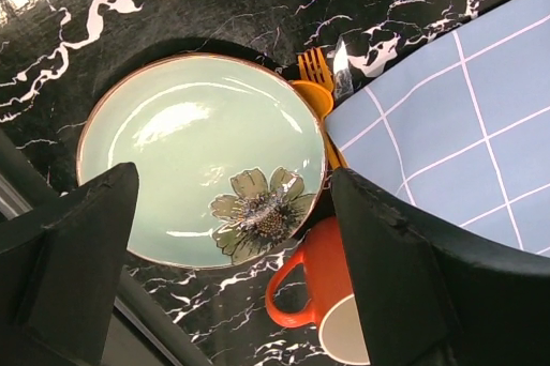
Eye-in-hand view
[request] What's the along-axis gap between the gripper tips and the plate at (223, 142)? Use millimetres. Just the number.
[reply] 132
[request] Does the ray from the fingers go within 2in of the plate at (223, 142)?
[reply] no
